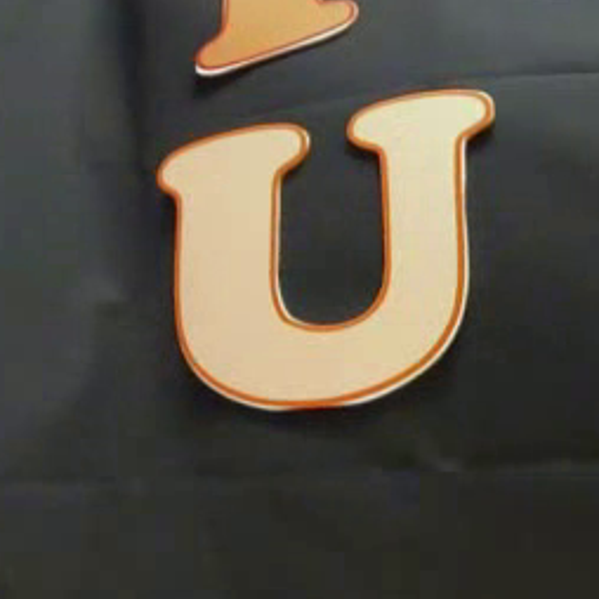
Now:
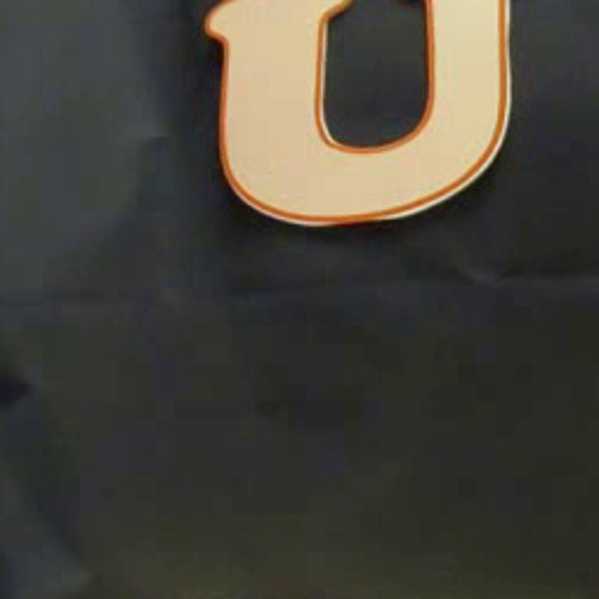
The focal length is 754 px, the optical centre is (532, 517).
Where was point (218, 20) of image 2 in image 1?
[170, 172]
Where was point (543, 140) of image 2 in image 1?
[504, 314]
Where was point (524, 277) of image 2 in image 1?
[489, 461]
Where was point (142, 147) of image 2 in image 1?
[99, 312]
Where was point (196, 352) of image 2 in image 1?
[159, 536]
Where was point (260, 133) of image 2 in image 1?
[216, 305]
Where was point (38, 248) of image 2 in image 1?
out of view
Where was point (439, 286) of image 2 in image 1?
[404, 475]
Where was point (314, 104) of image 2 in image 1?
[270, 274]
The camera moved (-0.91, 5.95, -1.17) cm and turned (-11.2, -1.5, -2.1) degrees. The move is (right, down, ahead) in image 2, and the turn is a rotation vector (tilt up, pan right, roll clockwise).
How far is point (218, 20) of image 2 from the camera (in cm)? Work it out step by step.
In image 1: (170, 172)
Lens distortion: too large to triangulate
Depth: about 54.3 cm
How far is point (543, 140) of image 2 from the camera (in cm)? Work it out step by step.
In image 1: (504, 314)
Lens distortion: too large to triangulate
Depth: about 58.2 cm
